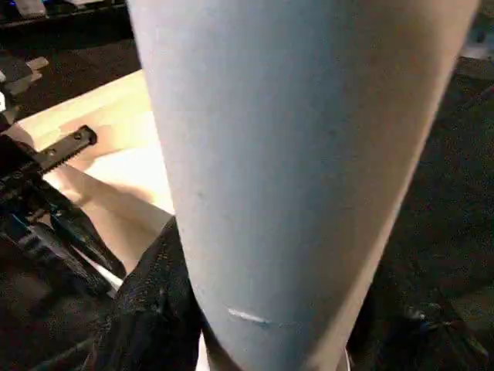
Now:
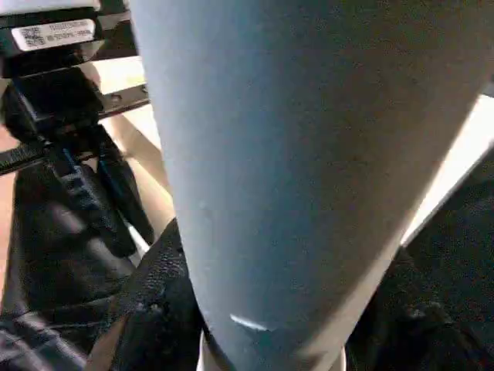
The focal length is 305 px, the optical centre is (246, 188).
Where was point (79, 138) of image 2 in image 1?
[26, 200]
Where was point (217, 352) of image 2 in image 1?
on the gripper
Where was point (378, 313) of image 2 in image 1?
on the gripper
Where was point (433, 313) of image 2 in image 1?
on the gripper
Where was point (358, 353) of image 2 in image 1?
on the gripper
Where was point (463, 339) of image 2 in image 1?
on the gripper
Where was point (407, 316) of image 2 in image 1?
on the gripper
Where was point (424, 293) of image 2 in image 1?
on the gripper
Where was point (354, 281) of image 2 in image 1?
on the gripper
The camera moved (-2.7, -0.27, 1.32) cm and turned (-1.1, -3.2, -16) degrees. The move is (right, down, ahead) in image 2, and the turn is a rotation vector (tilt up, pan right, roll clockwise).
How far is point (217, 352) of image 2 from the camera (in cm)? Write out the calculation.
Match in image 1: it moves with the camera, so can't triangulate
Estimated depth ≈ 8.5 cm
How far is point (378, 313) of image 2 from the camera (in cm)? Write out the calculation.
Match in image 1: it moves with the camera, so can't triangulate
Estimated depth ≈ 7.4 cm
